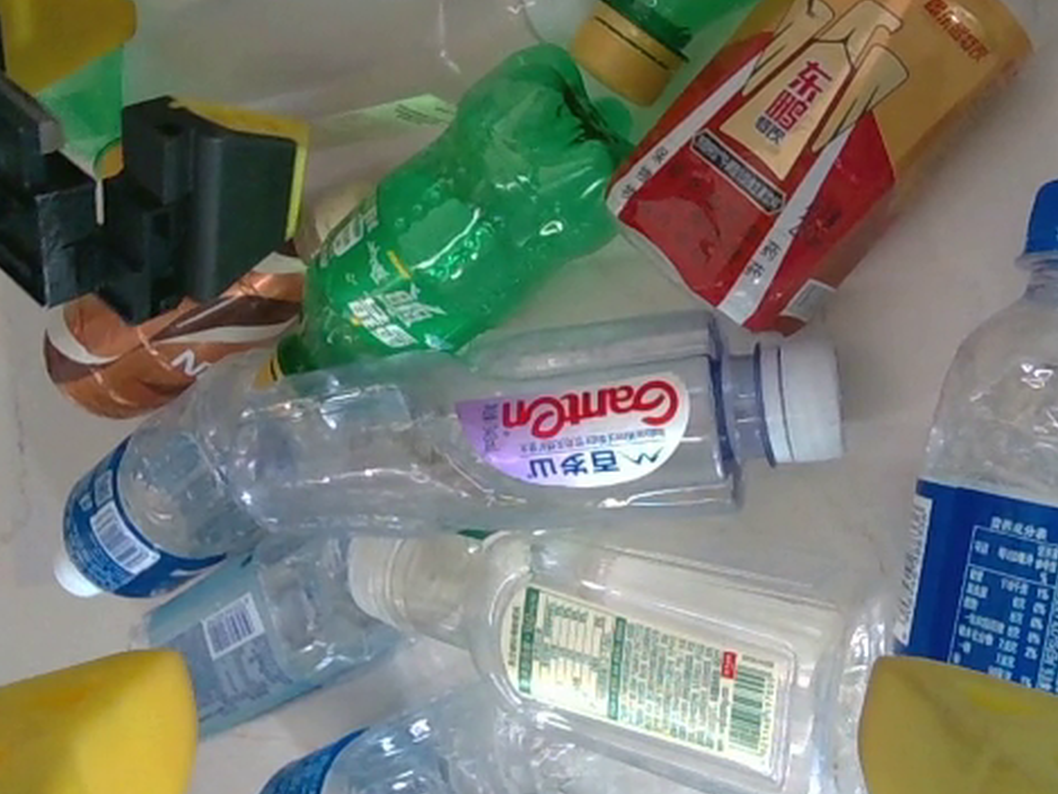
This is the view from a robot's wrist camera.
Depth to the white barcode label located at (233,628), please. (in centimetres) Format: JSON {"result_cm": 31.2}
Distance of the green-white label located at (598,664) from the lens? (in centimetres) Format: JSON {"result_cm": 22.6}
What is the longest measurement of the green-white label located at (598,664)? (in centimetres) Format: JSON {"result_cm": 7.7}
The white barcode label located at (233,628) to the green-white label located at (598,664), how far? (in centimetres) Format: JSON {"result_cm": 14.9}
